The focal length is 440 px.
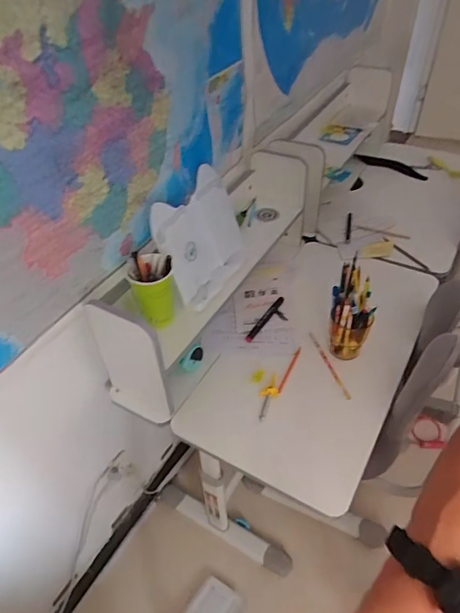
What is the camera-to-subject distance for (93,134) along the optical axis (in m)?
0.68

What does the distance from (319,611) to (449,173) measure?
1.39 meters

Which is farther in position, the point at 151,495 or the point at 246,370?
the point at 151,495

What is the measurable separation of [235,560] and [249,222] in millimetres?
932

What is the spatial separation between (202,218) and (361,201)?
2.483 ft

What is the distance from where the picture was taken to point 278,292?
109.4 centimetres

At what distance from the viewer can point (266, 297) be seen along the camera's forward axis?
1.08m

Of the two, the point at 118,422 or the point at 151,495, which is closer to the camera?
the point at 118,422

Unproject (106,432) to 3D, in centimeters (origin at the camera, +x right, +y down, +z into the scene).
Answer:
(-31.3, 32.1, 109.5)

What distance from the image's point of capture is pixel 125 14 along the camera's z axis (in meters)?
0.61

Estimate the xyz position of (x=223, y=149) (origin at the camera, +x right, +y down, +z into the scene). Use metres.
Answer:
(-0.017, -0.386, 1.117)

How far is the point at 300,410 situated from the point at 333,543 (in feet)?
2.02

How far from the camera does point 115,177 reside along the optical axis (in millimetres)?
757

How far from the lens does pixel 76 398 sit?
3.310 feet

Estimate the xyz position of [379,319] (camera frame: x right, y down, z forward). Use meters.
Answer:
(0.364, 0.032, 1.096)

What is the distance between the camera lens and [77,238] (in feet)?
2.39

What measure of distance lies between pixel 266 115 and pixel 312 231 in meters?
0.36

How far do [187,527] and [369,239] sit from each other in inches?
38.62

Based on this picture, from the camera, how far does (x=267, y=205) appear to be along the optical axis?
1284mm

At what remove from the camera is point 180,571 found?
1182mm

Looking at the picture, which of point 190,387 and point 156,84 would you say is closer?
point 156,84

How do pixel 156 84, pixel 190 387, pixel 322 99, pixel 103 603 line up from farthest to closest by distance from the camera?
pixel 322 99, pixel 103 603, pixel 190 387, pixel 156 84

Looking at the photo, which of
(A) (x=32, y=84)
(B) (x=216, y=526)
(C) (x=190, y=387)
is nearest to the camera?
(A) (x=32, y=84)
